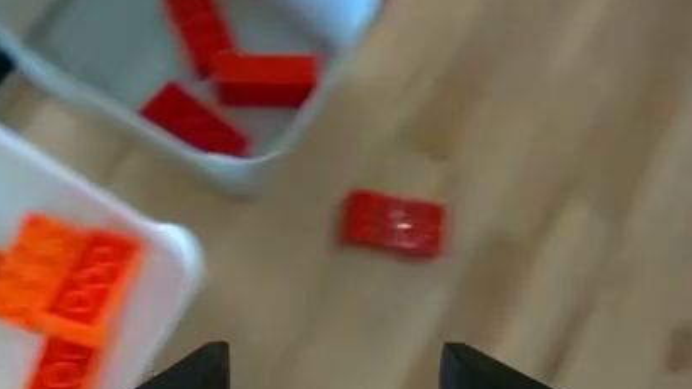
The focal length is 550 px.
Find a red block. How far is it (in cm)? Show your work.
Pixel: (388, 222)
Endpoints: (344, 215), (442, 233)
Size in the image = sqrt((442 - 344)**2 + (233 - 215)**2) = 100 px
True size ~ 6.2 cm
Depth = focal length * true size / size in the image = 550 * 6.2 / 100 = 34.1 cm
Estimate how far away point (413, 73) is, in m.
0.377
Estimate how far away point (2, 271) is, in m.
0.298
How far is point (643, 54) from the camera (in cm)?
39.9
